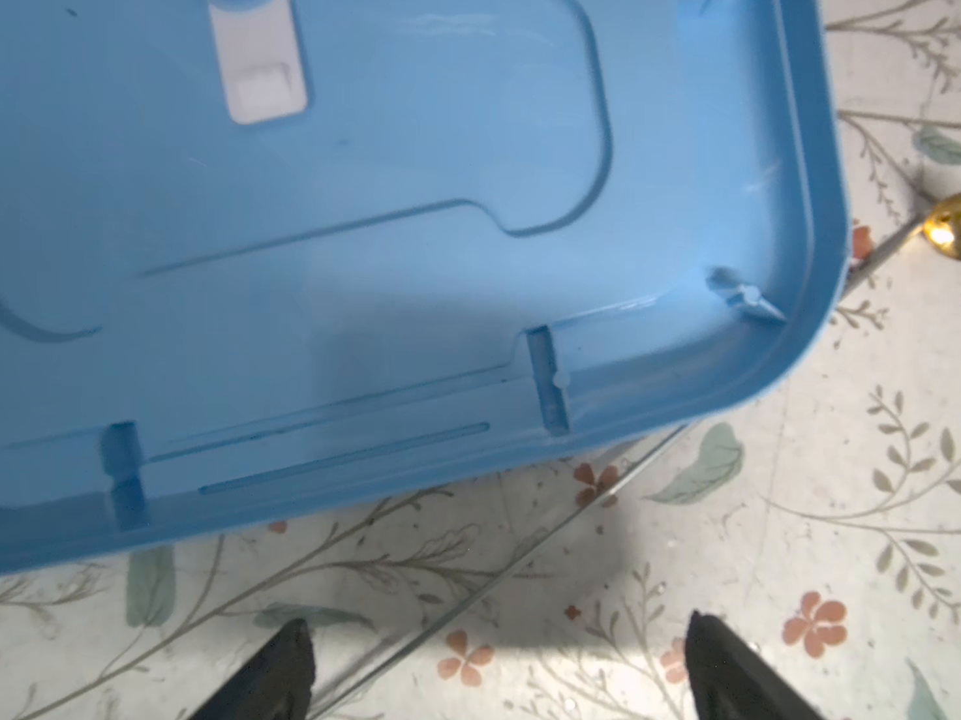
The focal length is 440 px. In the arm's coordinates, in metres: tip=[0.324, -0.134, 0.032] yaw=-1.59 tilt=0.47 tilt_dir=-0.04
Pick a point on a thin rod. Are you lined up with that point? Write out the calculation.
Thin rod: pixel (491, 586)
Where the gripper would land: (495, 600)
Offset right in the picture ≈ -0.001 m
Offset up in the picture ≈ 0.003 m
Picture right, in the arm's axes = (cos(yaw), sin(yaw)) = (cos(-1.59), sin(-1.59)) = (-0.019, -1.000)
Picture up, in the arm's axes = (-sin(yaw), cos(yaw)) = (1.000, -0.019)
Move = offset right × picture right + offset up × picture up = -0.001 × (-0.019, -1.000) + 0.003 × (1.000, -0.019) = (0.003, 0.001) m
New position = tip + move = (0.324, -0.134) + (0.003, 0.001) = (0.327, -0.133) m
Length of the move = √(0.003² + 0.001²) = 0.003 m
Lined up (within 0.02 m)? 0.003 < 0.02, so yes
